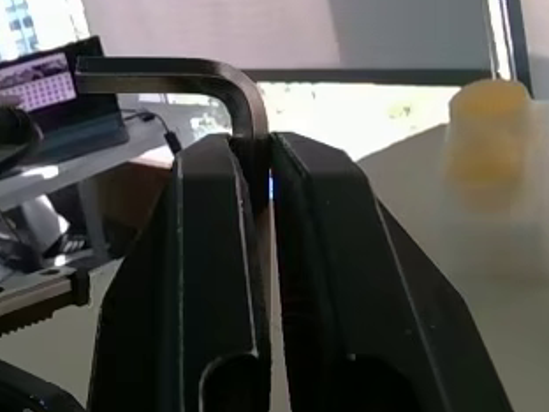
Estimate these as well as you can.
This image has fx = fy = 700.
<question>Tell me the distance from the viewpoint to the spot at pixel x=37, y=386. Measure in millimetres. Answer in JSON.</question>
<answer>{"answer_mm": 152}</answer>
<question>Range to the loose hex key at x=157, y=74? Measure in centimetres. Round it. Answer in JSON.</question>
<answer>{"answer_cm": 10}</answer>
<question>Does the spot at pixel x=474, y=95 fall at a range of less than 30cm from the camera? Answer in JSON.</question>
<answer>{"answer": false}</answer>
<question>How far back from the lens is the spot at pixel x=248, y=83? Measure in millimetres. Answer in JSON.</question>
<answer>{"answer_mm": 99}</answer>
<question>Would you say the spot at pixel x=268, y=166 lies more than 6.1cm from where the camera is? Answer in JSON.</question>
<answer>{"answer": true}</answer>
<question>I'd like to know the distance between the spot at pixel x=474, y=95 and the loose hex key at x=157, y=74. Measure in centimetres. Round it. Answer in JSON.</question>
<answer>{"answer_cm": 50}</answer>
